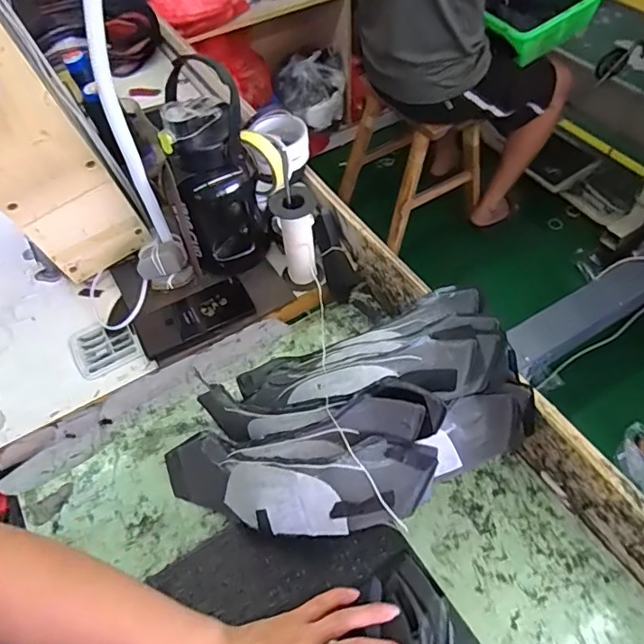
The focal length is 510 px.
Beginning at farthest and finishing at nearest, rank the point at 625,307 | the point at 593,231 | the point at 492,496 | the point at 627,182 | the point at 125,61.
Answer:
the point at 627,182 > the point at 593,231 > the point at 625,307 > the point at 125,61 > the point at 492,496

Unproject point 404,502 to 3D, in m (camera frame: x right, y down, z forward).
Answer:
(0.077, 0.169, 0.477)

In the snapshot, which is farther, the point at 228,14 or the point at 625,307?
the point at 228,14

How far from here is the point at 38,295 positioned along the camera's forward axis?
0.75 metres

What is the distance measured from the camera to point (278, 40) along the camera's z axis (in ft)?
6.69

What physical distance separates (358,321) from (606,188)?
1774 mm

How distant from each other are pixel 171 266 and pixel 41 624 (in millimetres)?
478

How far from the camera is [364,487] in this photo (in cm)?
47.9

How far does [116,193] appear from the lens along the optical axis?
0.68 meters

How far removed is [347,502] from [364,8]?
132.9 cm

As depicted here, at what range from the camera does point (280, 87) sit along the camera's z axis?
1974 millimetres

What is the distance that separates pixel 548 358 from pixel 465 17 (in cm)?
87.9

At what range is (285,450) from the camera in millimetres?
512

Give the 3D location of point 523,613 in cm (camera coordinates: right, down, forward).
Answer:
(20.0, 29.0, 50.8)

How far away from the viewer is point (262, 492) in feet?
1.62

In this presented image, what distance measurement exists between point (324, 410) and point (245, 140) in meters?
0.39

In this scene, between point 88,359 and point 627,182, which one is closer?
point 88,359

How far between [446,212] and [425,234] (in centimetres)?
11.2

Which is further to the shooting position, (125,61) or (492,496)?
(125,61)

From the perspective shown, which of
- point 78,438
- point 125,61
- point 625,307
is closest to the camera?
point 78,438

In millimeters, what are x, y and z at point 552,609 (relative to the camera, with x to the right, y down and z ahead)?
(229, 286, 509)

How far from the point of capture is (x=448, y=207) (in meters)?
1.89

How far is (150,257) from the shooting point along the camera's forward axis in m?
0.70
